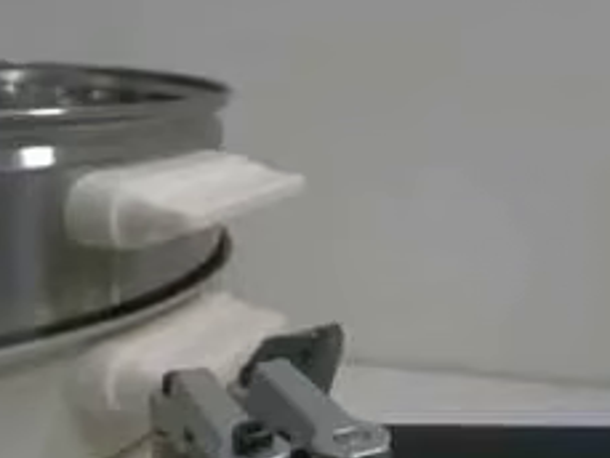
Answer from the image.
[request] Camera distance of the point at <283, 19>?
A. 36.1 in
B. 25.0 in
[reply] B.
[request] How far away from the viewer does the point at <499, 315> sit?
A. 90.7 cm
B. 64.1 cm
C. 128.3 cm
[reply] B.
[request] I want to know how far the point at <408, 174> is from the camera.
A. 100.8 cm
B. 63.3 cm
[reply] B.
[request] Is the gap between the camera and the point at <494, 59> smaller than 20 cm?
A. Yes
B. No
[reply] B.
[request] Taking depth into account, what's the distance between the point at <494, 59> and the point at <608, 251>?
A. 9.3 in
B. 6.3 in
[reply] B.
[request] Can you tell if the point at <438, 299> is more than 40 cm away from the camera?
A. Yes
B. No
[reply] A.
